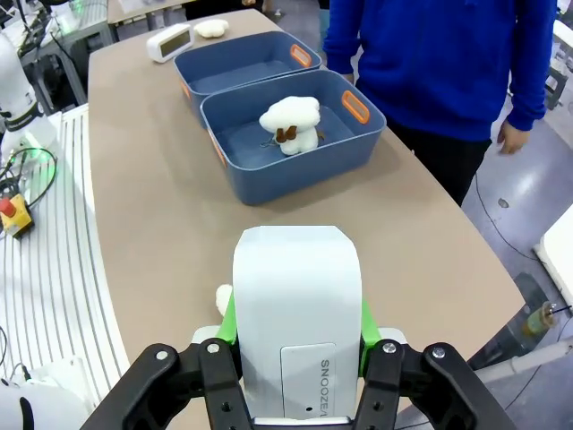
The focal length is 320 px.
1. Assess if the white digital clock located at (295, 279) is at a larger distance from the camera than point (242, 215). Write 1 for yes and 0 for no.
0
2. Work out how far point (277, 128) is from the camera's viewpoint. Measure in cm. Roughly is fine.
about 51 cm
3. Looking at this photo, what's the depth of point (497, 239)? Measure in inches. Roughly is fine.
about 58 in
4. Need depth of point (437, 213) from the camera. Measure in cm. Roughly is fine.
about 53 cm
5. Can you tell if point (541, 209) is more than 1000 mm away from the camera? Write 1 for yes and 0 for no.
1
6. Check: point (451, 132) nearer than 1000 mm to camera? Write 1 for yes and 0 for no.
1
